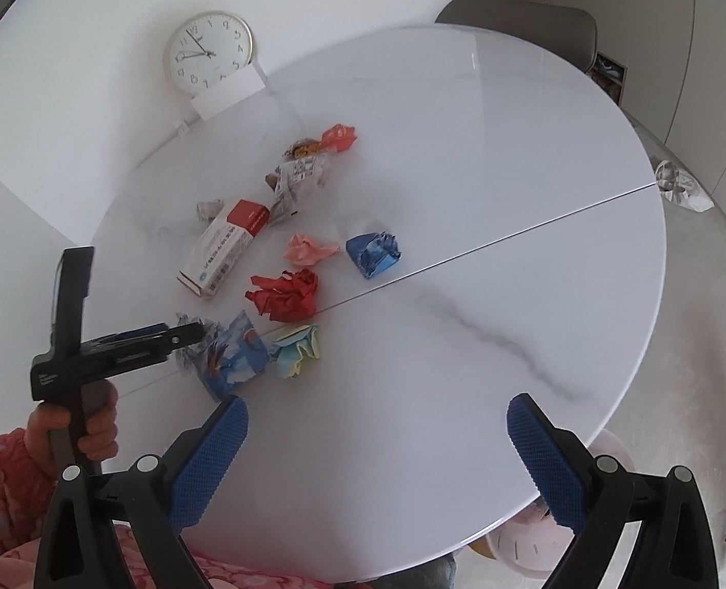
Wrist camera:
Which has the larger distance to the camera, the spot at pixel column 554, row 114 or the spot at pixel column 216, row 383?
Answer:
spot at pixel column 554, row 114
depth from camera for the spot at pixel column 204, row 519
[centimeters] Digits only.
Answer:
23.3
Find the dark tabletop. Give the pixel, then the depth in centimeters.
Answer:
not in this picture
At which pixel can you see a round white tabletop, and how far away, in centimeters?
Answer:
column 480, row 186, 30.9 cm
